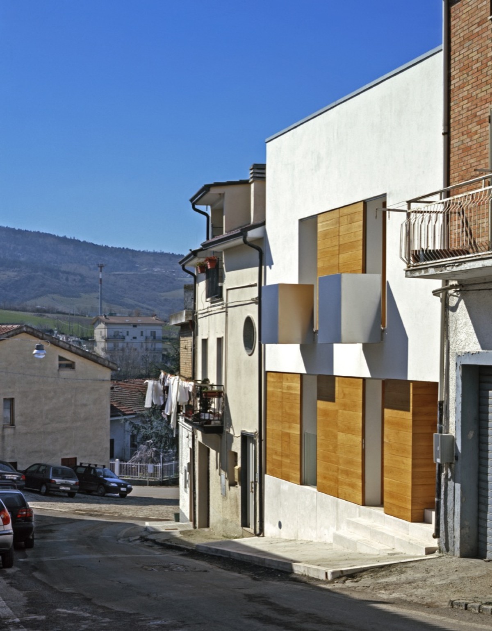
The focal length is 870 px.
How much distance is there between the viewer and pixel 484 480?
12195 millimetres

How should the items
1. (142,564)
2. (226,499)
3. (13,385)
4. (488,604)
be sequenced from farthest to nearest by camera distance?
1. (13,385)
2. (226,499)
3. (142,564)
4. (488,604)

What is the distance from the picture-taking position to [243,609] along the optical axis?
1005 centimetres

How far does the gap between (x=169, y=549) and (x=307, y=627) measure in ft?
39.9

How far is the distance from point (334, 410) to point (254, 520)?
5.65 m

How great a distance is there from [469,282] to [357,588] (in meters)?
4.40

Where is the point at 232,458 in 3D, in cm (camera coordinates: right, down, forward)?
(-36, 385, 2339)

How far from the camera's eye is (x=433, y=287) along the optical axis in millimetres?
13219

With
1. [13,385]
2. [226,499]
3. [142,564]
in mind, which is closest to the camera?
[142,564]

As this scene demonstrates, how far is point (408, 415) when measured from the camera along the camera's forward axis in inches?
547

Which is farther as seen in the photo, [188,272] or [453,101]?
[188,272]

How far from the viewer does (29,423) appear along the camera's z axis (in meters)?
48.8

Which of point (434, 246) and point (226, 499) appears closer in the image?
point (434, 246)

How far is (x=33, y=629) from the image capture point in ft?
29.5

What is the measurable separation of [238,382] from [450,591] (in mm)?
12853

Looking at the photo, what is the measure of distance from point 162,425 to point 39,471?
23.1 meters

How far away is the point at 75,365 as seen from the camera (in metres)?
51.0

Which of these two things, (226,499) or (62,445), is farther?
(62,445)

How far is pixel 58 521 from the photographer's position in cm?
3070

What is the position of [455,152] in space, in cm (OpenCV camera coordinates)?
(308, -240, 1277)

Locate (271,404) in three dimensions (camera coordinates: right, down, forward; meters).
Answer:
(0.59, 2.09, 20.33)

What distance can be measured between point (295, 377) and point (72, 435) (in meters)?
34.2

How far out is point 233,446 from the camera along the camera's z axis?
23.1 meters
